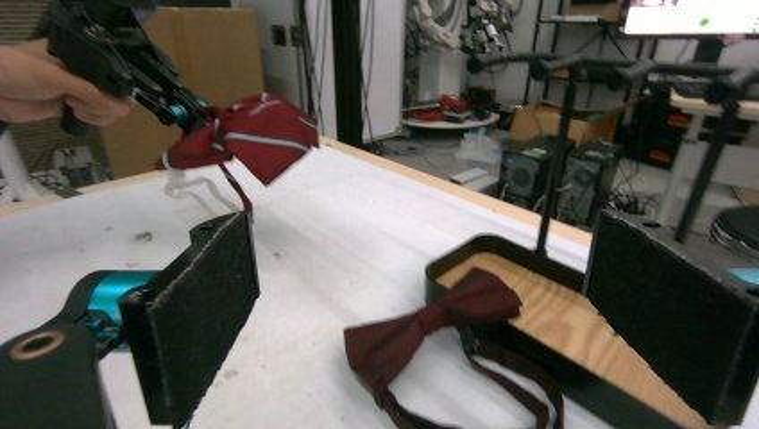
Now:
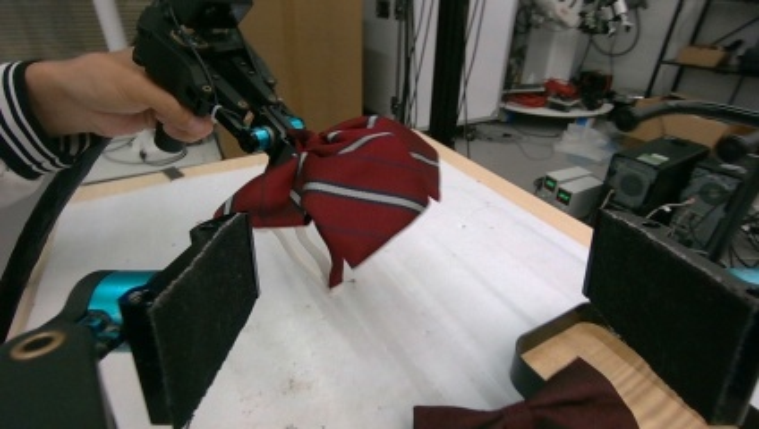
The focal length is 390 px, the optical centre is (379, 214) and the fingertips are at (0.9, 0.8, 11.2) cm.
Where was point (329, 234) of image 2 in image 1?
[248, 163]
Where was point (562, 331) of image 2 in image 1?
[463, 261]
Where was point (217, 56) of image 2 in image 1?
[127, 50]
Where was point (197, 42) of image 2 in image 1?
[109, 38]
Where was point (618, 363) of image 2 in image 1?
[507, 275]
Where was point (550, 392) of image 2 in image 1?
[453, 291]
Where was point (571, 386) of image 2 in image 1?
[471, 284]
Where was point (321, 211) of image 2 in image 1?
[239, 150]
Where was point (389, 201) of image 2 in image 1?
[284, 143]
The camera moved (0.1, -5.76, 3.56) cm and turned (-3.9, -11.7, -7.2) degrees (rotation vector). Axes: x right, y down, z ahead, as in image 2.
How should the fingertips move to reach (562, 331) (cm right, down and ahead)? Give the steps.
Match in image 1: (463, 261)
Lens distortion: small
Corrected for the turn = (463, 261) rotated by (3.9, 11.7, 7.2) degrees = (545, 252)
Parallax in y = 252 − 331 = -79 px
Pixels from centre = 252 − 214 = 38 px
Depth = (focal length × move down − pixels from centre × move ahead) / parallax = (390 × (-5.76) − 38 × 3.56) / (-79) = (-2246.4 − 135.28) / (-79) = -2381.68 / (-79) = 30.1 cm
Right of the camera ≈ 14.3 cm
Down from the camera ≈ 9.1 cm
From the fingertips = (right, down, depth) − fingertips = (14.3, 9.1, 30.1) − (0.9, 0.8, 11.2) = (13.4, 8.3, 18.9) cm
Is that point where the fingertips would close? no
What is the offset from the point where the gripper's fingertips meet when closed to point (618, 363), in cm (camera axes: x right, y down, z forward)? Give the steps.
Match in image 1: (507, 275)
Lens distortion: small
Corrected for the turn = (507, 275) rotated by (3.9, 11.7, 7.2) degrees = (593, 274)
Parallax in y = 274 − 363 = -89 px
Pixels from centre = 274 − 214 = 60 px
Depth = (focal length × move down − pixels from centre × move ahead) / parallax = (390 × (-5.76) − 60 × 3.56) / (-89) = (-2246.4 − 213.6) / (-89) = -2460 / (-89) = 27.6 cm
Right of the camera ≈ 17.1 cm
Down from the camera ≈ 10.7 cm
From the fingertips = (right, down, depth) − fingertips = (17.1, 10.7, 27.6) − (0.9, 0.8, 11.2) = (16.2, 9.9, 16.4) cm
Is that point where the fingertips would close? no
